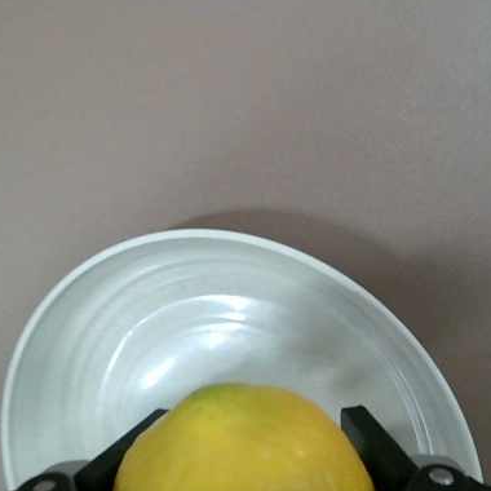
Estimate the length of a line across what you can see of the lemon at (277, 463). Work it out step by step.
Actual size ~ 5.5 cm
Opposite edges: (122, 463), (362, 463)
Size in the image = 362 - 122 = 240 px
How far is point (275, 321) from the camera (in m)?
0.194
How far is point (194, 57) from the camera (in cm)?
20.6
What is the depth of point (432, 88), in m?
0.182
